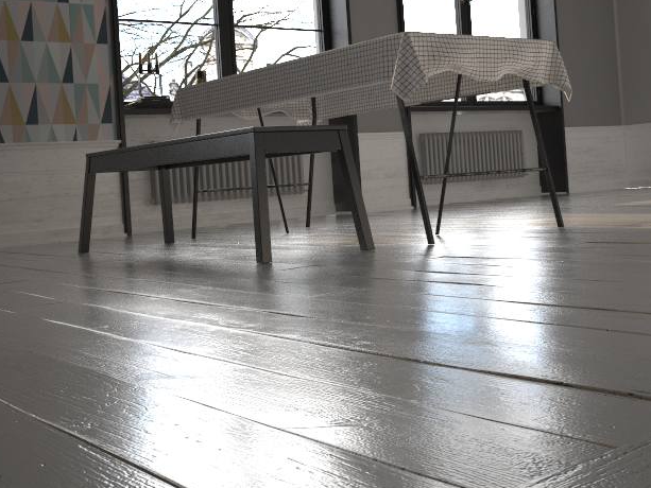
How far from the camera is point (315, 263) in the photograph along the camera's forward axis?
9.81ft

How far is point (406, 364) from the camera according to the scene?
1311mm

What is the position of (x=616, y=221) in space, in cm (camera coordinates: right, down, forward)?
(125, -10, 396)

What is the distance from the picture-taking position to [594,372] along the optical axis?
1.14m

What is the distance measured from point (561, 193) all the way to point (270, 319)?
6824 mm

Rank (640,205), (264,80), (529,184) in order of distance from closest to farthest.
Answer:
1. (264,80)
2. (640,205)
3. (529,184)

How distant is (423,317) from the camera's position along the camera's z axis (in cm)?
170

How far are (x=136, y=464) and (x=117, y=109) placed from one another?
5193mm

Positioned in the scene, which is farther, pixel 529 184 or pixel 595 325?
pixel 529 184

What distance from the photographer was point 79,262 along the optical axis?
3870mm

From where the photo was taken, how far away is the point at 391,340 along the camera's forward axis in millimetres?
1499

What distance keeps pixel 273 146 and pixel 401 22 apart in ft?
13.9

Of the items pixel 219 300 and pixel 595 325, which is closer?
pixel 595 325

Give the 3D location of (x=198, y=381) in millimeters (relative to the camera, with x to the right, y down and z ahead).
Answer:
(-171, 184, 1315)

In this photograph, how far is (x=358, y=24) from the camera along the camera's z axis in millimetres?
6945

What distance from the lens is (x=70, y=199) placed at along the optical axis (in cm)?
577

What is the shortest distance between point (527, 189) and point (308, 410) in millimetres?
7536

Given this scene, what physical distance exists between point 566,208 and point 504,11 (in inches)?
1880

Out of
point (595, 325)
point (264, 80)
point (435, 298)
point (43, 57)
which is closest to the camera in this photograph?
point (595, 325)

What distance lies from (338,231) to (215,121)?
2.20m

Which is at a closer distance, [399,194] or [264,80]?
[264,80]

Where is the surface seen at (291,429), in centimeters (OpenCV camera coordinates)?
(-3, 19, 102)

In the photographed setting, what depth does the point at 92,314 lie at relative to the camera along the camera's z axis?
2137 mm
